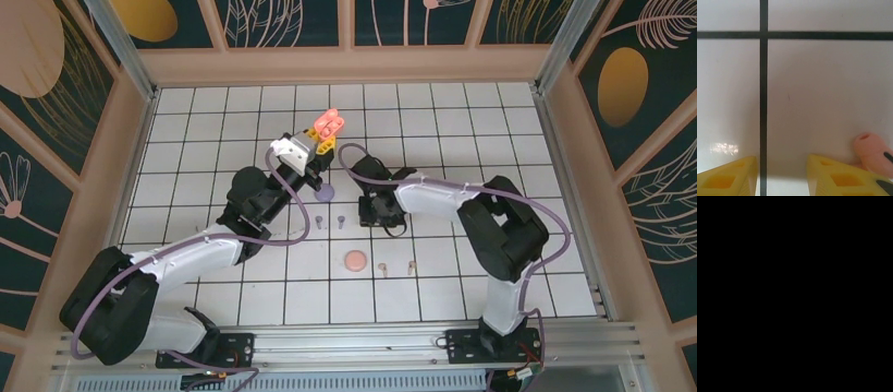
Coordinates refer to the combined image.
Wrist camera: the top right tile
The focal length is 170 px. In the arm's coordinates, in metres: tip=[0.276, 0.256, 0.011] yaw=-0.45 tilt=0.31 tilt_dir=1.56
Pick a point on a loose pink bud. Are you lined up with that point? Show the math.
Loose pink bud: at (877, 158)
Going straight down, the gripper lands at: (782, 162)
Gap right in the picture ~ 0.050 m
Gap up in the picture ~ 0.006 m
Picture right, in the arm's axes = (cos(yaw), sin(yaw)) = (cos(-0.45), sin(-0.45)) = (0.900, -0.435)
Picture up, in the arm's axes = (-sin(yaw), cos(yaw)) = (0.435, 0.900)
Move = gap right * picture right + gap up * picture up = 0.050 * (0.900, -0.435) + 0.006 * (0.435, 0.900) = (0.048, -0.016) m
Goal = tip + move = (0.276, 0.256) + (0.048, -0.016) = (0.324, 0.240) m
Distance to move = sqrt(0.048**2 + (-0.016)**2) = 0.051 m
Lined up (within 0.02 m)? 0.051 >= 0.02, so no
